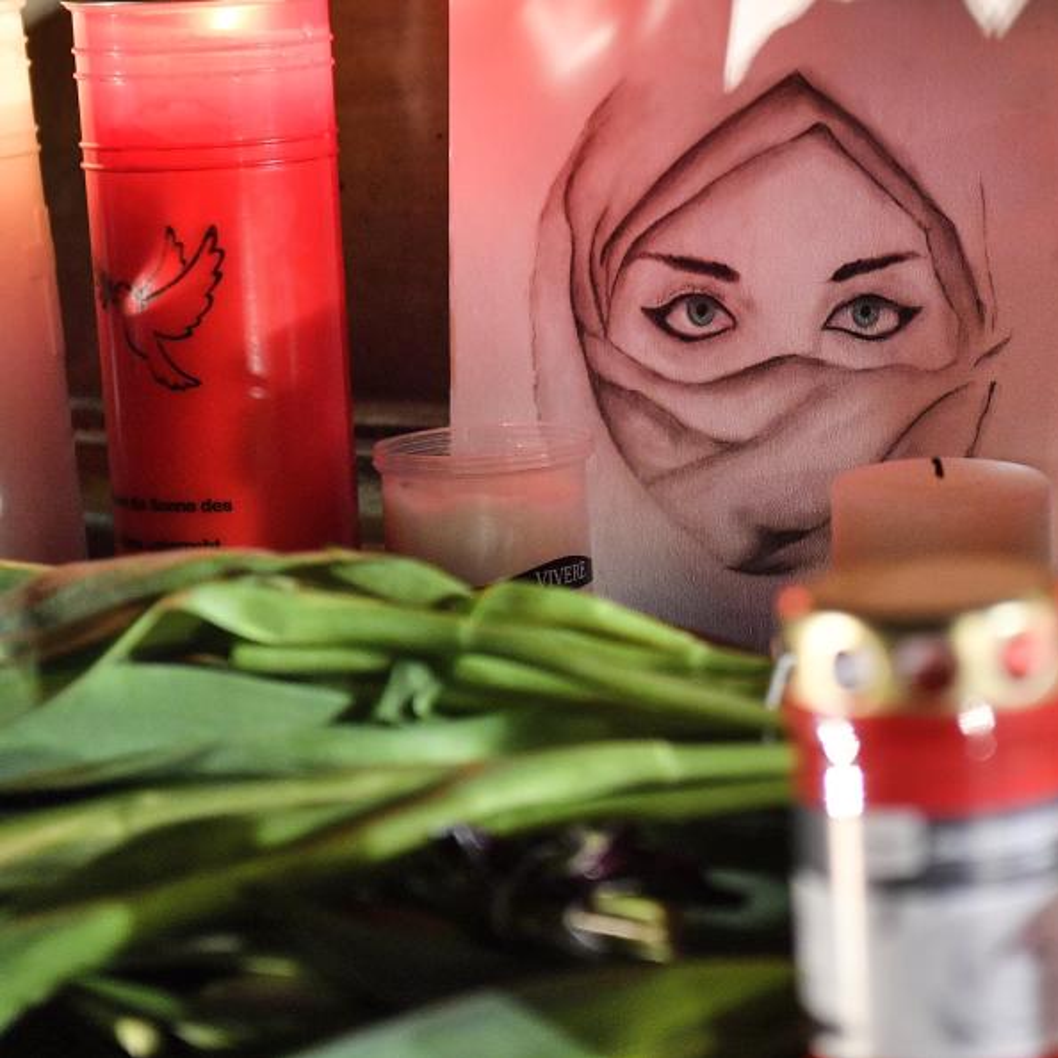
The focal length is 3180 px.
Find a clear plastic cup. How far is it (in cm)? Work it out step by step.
Position in the image: (490, 501)
Endpoints: (382, 481), (586, 519)
Size in pixels = √((586 - 382)² + (519 - 481)²) = 208 px
Physical size ≈ 5.7 cm
Depth = focal length · physical size / size in pixels = 3180 · 5.7 / 208 = 87.1 cm
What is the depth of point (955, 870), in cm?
59.5
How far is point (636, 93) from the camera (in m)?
0.947
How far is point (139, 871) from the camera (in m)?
0.709
